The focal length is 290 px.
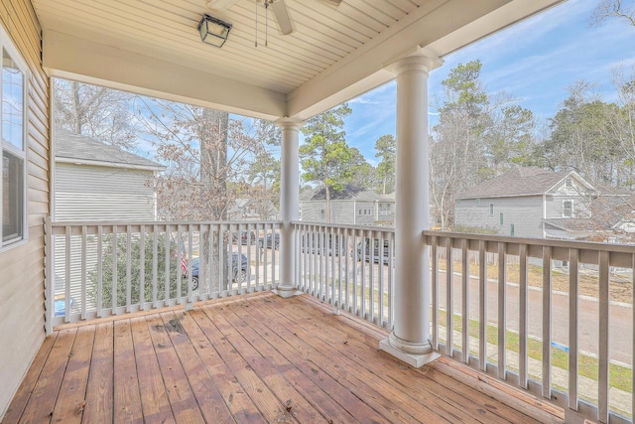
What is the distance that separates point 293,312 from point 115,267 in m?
1.96

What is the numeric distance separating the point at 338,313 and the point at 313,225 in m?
1.08

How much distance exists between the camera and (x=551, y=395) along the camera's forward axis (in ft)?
5.56

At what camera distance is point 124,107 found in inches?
176

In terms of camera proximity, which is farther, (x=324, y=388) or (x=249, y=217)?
(x=249, y=217)

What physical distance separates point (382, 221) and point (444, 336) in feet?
3.81

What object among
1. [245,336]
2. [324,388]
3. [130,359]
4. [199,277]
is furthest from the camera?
[199,277]

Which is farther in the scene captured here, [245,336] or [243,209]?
[243,209]

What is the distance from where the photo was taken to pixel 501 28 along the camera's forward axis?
200cm

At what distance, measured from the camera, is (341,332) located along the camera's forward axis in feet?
9.55

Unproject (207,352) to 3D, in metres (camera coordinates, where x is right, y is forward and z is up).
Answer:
(-0.93, 2.49, -1.19)

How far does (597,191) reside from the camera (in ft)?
5.11

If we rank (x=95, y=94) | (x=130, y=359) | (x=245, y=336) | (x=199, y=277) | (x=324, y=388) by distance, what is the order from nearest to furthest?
(x=324, y=388) < (x=130, y=359) < (x=245, y=336) < (x=199, y=277) < (x=95, y=94)

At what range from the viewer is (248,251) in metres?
3.98

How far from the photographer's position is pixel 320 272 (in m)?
3.61

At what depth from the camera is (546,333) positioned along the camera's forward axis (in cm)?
171

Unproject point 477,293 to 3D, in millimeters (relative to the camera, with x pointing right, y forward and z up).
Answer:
(1180, 2156, -599)

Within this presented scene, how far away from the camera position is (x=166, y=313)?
3416mm

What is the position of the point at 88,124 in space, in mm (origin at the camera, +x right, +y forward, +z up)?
(-3279, 4199, 1252)

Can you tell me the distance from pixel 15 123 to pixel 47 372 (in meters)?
1.78

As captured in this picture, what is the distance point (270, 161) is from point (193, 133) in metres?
1.36

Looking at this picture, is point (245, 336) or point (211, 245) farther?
point (211, 245)

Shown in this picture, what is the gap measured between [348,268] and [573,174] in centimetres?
208
